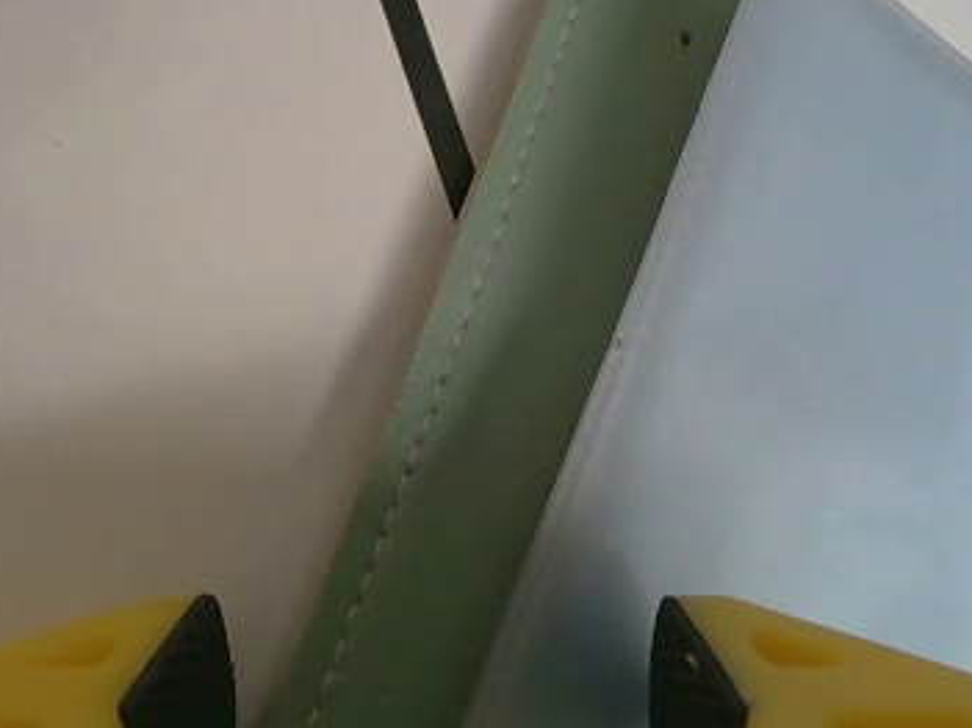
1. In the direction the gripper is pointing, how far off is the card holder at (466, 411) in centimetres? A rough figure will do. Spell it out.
Two centimetres
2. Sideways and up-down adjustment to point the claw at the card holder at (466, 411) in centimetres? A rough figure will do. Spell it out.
Right: zero centimetres and up: one centimetre
